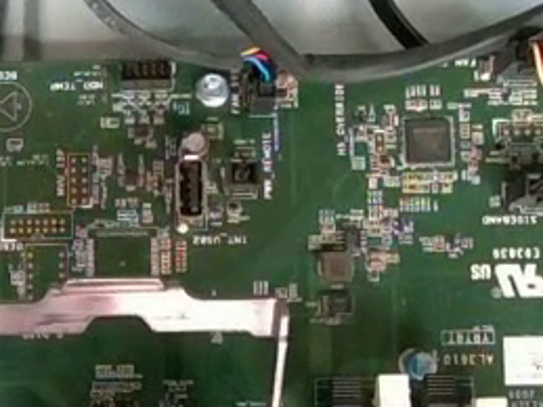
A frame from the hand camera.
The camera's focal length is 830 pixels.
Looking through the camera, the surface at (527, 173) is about 21.1 cm away.
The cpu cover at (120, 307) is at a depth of 19.2 cm.
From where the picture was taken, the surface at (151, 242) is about 19.7 cm away.
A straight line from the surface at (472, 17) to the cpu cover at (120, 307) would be 11.9 cm long.
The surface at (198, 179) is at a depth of 19.0 cm.
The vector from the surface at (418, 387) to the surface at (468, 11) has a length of 10.2 cm.
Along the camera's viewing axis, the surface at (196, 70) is 20.8 cm out.
